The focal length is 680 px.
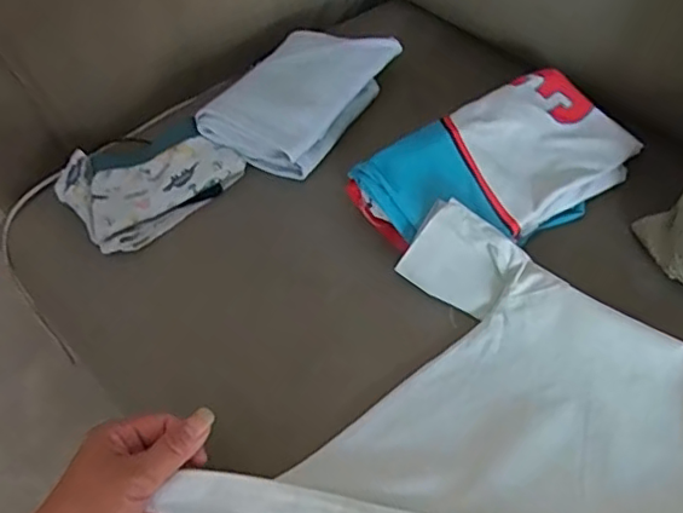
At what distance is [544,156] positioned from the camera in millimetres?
630

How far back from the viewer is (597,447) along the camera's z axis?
49.3 cm

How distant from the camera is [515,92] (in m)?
0.667

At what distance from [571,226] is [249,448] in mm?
347

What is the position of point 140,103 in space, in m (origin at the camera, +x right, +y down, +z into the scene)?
(-0.217, -0.165, 0.731)

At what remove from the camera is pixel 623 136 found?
0.652 meters

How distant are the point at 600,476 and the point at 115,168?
488mm

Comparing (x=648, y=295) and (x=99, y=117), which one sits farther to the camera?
(x=99, y=117)

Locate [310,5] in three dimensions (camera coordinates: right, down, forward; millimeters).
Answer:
(-38, -300, 810)

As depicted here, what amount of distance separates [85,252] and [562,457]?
451mm

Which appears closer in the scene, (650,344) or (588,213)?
(650,344)

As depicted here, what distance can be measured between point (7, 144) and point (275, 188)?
265mm

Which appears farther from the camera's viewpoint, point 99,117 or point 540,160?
point 99,117

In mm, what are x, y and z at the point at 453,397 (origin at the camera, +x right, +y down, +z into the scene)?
(87, 109, 524)

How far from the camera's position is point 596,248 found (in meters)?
0.609

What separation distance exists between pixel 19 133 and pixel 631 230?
1.933ft

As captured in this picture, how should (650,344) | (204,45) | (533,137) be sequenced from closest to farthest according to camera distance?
1. (650,344)
2. (533,137)
3. (204,45)

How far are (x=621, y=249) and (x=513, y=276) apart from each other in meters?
0.124

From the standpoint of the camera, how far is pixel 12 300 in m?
1.286

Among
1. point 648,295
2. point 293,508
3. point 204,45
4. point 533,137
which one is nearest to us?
point 293,508

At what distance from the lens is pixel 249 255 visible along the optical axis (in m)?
0.647

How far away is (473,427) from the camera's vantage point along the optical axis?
50.7 cm

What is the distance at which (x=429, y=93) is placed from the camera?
73.5cm
